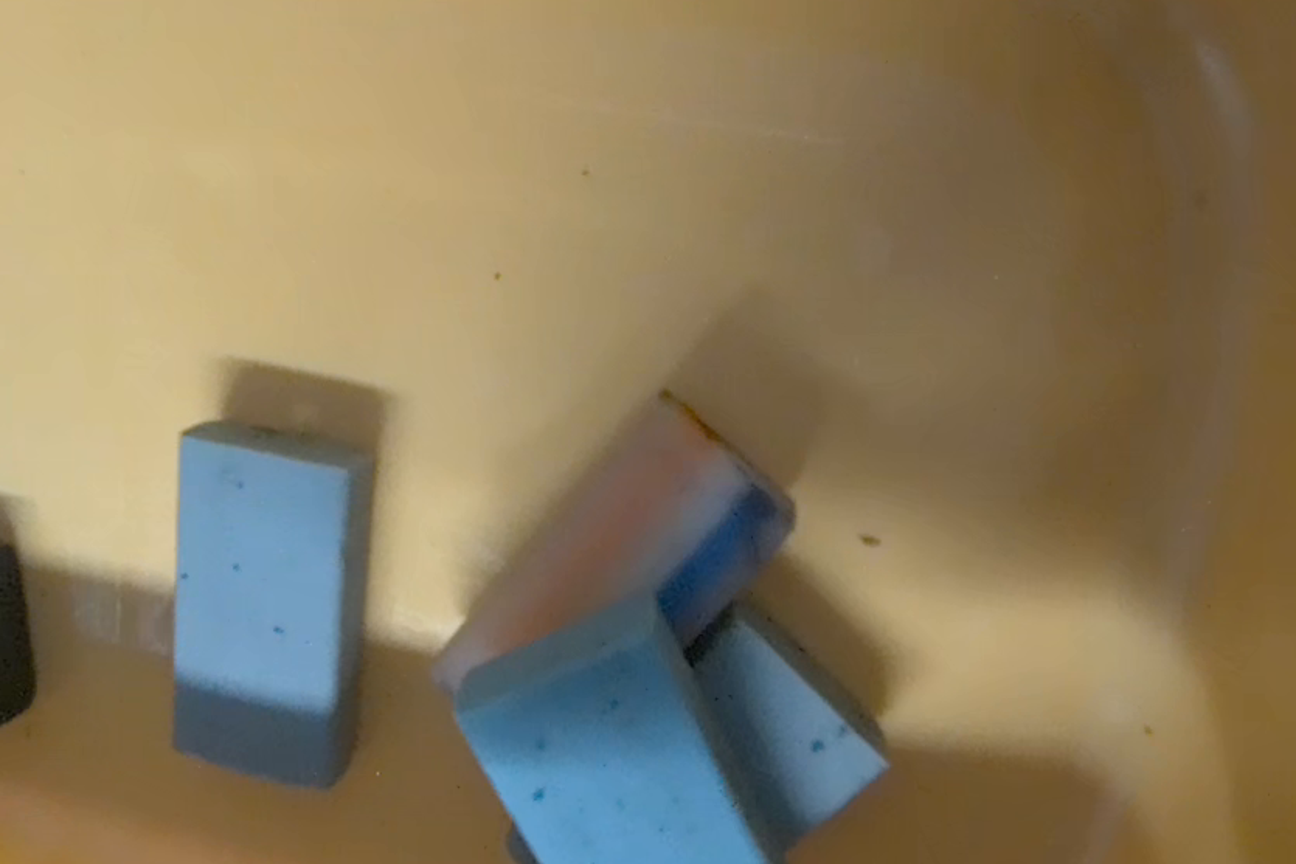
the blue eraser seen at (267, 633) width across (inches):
1.0
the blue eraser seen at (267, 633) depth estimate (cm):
13.9
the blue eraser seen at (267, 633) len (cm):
4.5
